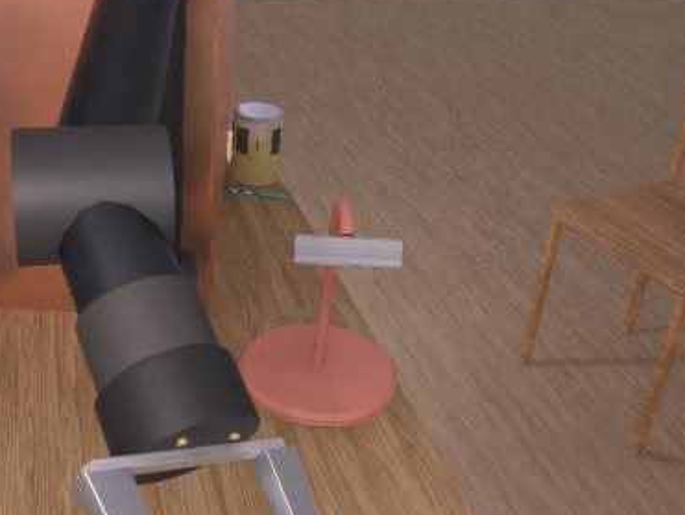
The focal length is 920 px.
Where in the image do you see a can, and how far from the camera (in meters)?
[255, 144], 1.337 meters

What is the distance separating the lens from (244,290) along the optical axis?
111.6 centimetres

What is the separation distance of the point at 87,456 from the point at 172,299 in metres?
0.461

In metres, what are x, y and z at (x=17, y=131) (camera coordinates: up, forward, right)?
(0.064, 0.457, -0.165)

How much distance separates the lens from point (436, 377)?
7.871 feet

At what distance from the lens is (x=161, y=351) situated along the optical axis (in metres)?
0.414

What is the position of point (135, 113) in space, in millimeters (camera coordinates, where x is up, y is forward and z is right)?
(80, 504, -115)

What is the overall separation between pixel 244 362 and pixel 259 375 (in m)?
0.026

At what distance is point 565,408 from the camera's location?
2345mm

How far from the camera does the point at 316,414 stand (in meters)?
0.899

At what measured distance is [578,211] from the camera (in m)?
2.265

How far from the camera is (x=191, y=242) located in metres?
1.002

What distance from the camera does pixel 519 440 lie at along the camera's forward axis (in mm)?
2218
